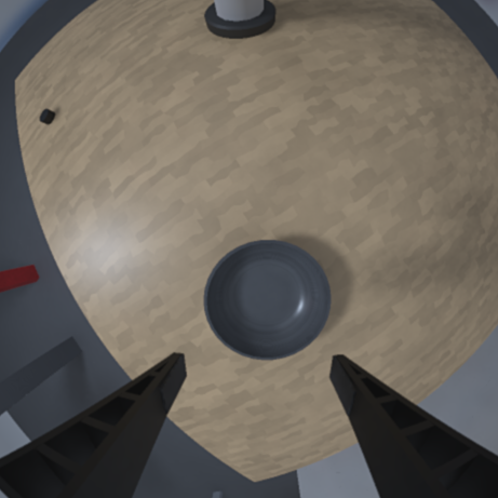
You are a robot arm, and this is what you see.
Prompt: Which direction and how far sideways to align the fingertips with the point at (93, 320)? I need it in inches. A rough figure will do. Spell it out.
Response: eight inches left

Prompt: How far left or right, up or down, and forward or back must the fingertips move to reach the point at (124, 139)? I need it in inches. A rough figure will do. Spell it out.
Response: six inches left; seven inches up; five inches forward

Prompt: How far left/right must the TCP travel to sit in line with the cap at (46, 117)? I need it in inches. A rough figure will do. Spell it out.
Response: twelve inches left

